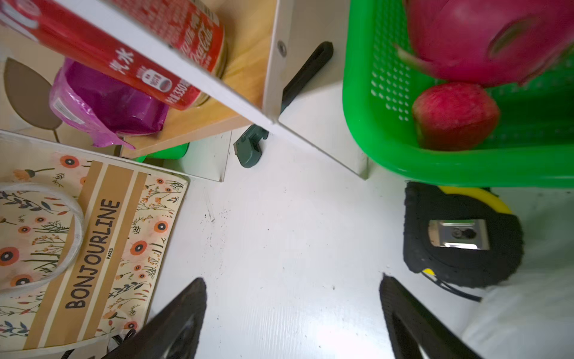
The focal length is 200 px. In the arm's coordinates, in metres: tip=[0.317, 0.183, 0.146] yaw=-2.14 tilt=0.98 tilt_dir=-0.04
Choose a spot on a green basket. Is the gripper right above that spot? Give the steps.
Green basket: at (525, 156)
Spot straight below the gripper: (376, 267)
Error right in the image ≈ 0.098 m
Error up in the image ≈ 0.052 m
Image right, in the arm's axes = (cos(yaw), sin(yaw)) = (cos(-2.14), sin(-2.14)) = (-0.539, -0.842)
Image up, in the arm's axes = (-sin(yaw), cos(yaw)) = (0.842, -0.539)
Move = error right × image right + error up × image up = 0.098 × (-0.539, -0.842) + 0.052 × (0.842, -0.539) = (-0.009, -0.111) m
New position = tip + move = (0.317, 0.183) + (-0.009, -0.111) = (0.308, 0.072) m
Length of the move = √((-0.009)² + (-0.111)²) = 0.111 m
Lined up (within 0.02 m)? 0.111 ≥ 0.02, so no
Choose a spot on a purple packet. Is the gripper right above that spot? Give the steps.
Purple packet: at (94, 102)
Spot straight below the gripper: (376, 267)
Error right in the image ≈ -0.157 m
Error up in the image ≈ 0.126 m
Image right, in the arm's axes = (cos(yaw), sin(yaw)) = (cos(-2.14), sin(-2.14)) = (-0.539, -0.842)
Image up, in the arm's axes = (-sin(yaw), cos(yaw)) = (0.842, -0.539)
Move = error right × image right + error up × image up = -0.157 × (-0.539, -0.842) + 0.126 × (0.842, -0.539) = (0.191, 0.064) m
New position = tip + move = (0.317, 0.183) + (0.191, 0.064) = (0.508, 0.247) m
Length of the move = √(0.191² + 0.064²) = 0.201 m
Lined up (within 0.02 m)? 0.201 ≥ 0.02, so no
